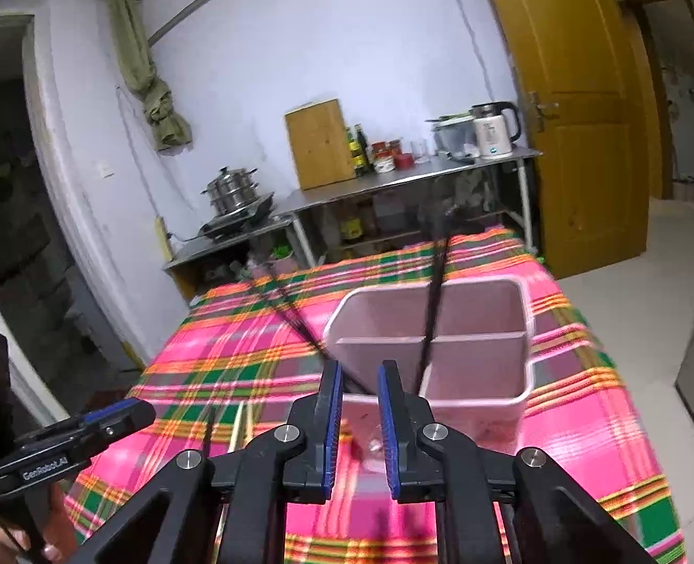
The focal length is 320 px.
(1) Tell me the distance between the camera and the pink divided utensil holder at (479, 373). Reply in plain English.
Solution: The pink divided utensil holder at (479, 373) has a depth from the camera of 21.3 centimetres.
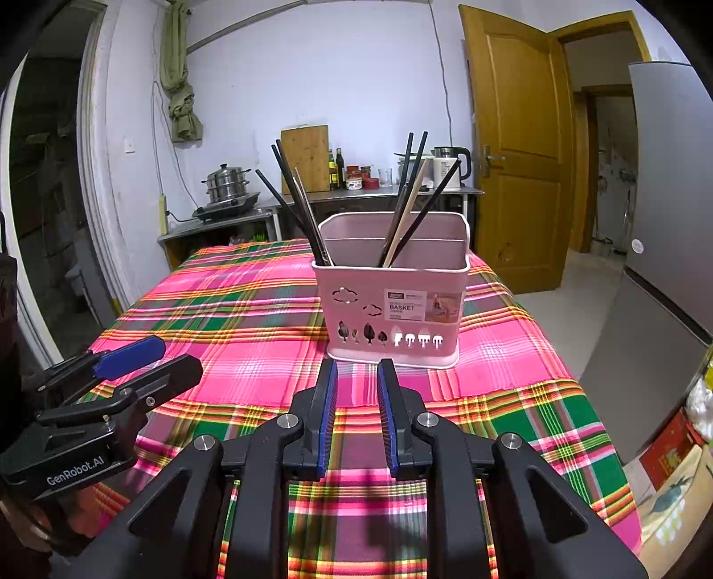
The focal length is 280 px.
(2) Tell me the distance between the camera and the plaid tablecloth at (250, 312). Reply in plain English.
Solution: The plaid tablecloth at (250, 312) has a depth from the camera of 40.5 centimetres.
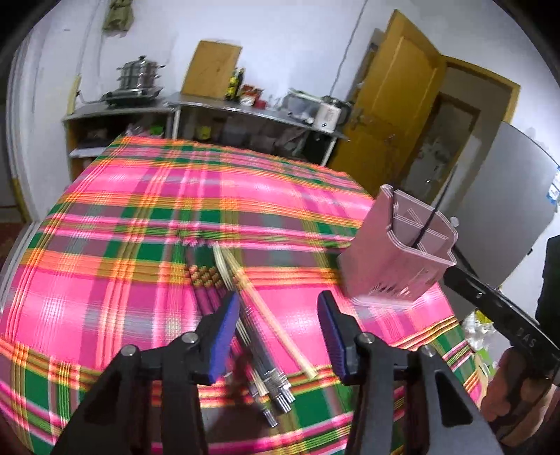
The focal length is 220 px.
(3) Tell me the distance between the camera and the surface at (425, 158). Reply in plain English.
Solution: The surface at (425, 158) has a depth from the camera of 286.3 centimetres.
